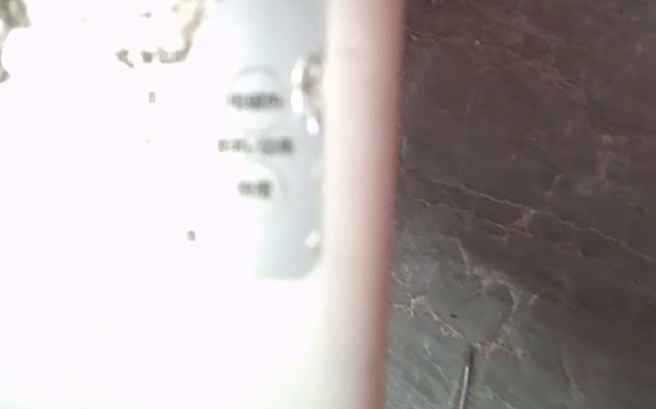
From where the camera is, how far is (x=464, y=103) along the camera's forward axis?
0.290m

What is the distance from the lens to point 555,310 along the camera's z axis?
0.283 m

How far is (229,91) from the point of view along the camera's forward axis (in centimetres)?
5.4

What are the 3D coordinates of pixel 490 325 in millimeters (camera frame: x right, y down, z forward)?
(61, 44, 281)

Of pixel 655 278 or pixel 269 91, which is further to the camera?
pixel 655 278

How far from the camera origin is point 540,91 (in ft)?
0.963

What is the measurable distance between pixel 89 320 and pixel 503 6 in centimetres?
28.0

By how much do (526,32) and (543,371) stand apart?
0.136 m

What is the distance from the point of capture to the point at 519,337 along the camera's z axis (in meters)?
0.281

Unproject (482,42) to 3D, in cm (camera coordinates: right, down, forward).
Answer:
(6.8, -7.2, 29.4)

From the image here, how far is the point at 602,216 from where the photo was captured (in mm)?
289

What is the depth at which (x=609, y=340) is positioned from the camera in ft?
0.932

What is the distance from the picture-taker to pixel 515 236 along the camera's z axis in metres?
0.285

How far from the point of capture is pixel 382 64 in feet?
0.188

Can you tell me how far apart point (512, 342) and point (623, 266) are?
5.3 centimetres

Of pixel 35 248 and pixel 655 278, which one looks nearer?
pixel 35 248

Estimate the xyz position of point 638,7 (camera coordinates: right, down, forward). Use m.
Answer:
(0.131, -0.086, 0.302)

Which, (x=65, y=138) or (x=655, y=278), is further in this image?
(x=655, y=278)

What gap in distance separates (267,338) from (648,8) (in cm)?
29.6

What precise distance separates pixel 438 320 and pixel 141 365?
0.755 feet
